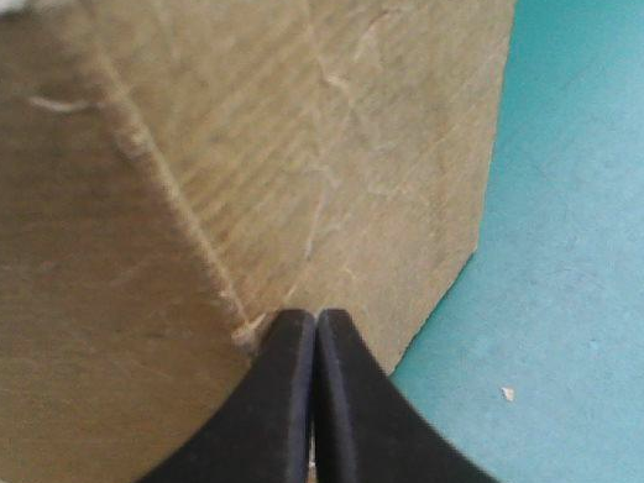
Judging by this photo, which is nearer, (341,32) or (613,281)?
(341,32)

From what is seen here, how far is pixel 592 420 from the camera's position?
201 millimetres

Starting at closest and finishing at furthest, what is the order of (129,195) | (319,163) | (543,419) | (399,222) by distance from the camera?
(129,195) → (319,163) → (399,222) → (543,419)

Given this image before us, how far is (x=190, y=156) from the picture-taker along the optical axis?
0.263 feet

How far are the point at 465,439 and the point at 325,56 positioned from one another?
14.9 centimetres

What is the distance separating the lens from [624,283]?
0.720 ft

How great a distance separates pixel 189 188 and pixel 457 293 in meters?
0.161

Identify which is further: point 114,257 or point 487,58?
point 487,58

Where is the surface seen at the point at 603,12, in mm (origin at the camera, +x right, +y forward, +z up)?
(128, 276, 104)

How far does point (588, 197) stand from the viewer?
0.236 metres

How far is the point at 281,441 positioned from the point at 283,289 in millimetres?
42

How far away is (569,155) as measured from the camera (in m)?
0.245

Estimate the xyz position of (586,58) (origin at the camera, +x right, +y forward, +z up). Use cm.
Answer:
(11.5, 26.5, 8.0)

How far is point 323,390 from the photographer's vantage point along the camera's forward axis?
9.6 cm

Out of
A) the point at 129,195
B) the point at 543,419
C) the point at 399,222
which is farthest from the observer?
the point at 543,419

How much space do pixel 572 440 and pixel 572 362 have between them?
2.5 centimetres

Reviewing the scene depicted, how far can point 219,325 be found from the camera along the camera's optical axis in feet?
0.335

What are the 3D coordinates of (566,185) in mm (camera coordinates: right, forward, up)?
(95, 239, 22)

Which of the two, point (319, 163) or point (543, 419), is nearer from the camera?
point (319, 163)

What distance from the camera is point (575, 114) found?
9.96 inches

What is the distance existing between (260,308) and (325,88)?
40 mm

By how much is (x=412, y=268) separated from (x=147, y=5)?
12.8 cm

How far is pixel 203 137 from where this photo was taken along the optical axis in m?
0.081
